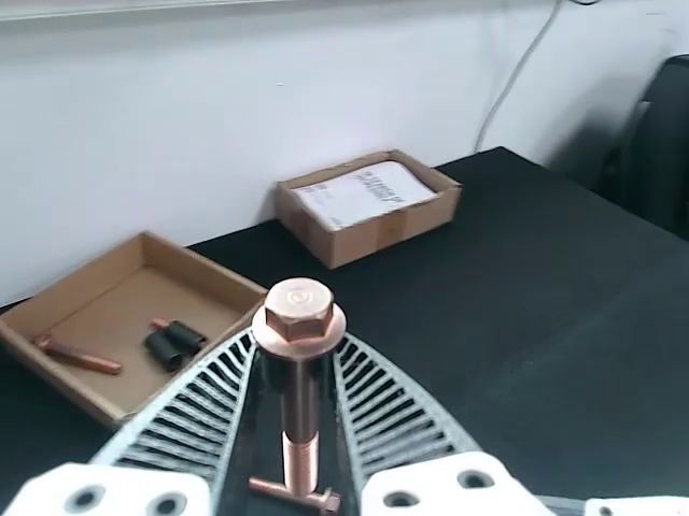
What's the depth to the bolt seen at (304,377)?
Roughly 0.119 meters.
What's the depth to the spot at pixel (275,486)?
Roughly 0.333 meters.
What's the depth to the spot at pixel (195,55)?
Roughly 0.428 meters.
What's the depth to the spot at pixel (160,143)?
Roughly 0.454 meters.
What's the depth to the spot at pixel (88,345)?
Roughly 0.395 meters.
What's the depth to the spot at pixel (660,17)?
Roughly 0.912 meters.
